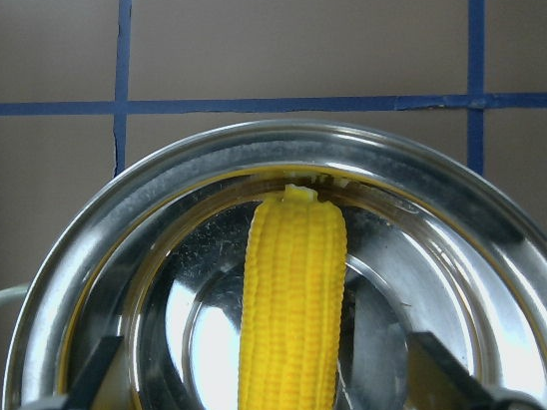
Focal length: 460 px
How do I reposition the tool tip sideways and up or down so it's aimed at the pot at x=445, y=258? Answer in a sentence.
To center the pot on the tool axis, the gripper moves 0.093 m to the right and 0.011 m up.
sideways offset the corn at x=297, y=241 vs gripper
Answer in a sentence.
The left/right gap between the gripper fingers and the corn measures 0.019 m to the right.
how far do the fingers have to go forward to get to the pot
Answer in a sentence.
Along the gripper's pointing direction, the pot lies ahead of the fingertips by 0.069 m.
Is the corn higher or lower than the gripper's aim point in the wrist camera, and by what distance? Answer in a sentence.
The up/down offset of the corn from the tool axis, in the end effector's frame, is 0.023 m up.
what depth is the corn at
Answer in a sentence.
The distance between the camera and the corn comes out to 0.212 m.
